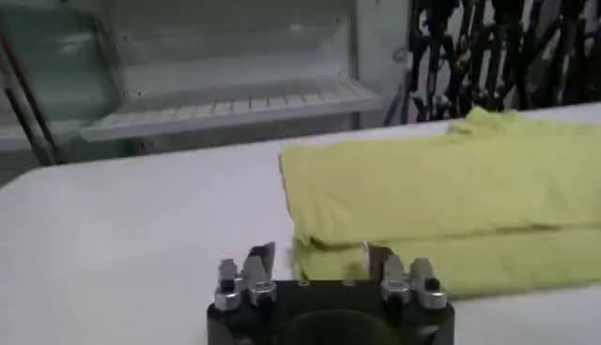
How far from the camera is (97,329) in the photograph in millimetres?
211

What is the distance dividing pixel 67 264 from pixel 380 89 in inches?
49.24

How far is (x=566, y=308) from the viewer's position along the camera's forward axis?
0.199 meters

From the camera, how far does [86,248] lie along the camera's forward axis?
0.958 feet

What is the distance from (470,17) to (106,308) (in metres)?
1.097

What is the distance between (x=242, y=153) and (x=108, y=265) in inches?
9.87

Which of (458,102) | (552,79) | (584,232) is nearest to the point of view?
(584,232)

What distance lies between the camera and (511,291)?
8.44 inches

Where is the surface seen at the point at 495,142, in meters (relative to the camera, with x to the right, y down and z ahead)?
(0.279, -0.048, 0.443)

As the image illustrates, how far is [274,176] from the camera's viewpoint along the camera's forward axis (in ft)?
1.307

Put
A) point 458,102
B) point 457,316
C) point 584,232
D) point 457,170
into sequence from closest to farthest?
point 457,316, point 584,232, point 457,170, point 458,102

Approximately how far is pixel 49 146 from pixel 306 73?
889mm

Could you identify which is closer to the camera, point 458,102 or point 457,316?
point 457,316

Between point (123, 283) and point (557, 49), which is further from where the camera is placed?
point (557, 49)

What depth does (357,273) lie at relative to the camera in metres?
0.241

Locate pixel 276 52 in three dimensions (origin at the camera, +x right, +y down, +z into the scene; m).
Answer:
(-0.097, -0.483, 1.209)

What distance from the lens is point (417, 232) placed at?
0.278 metres

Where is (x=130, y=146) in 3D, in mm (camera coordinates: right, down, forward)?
(-676, -117, 1215)

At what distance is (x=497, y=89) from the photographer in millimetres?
1267

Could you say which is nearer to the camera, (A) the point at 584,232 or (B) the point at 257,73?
(A) the point at 584,232

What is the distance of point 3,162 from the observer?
1.141m

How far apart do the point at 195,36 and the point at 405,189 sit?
1080mm

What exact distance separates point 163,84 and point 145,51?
0.130 m
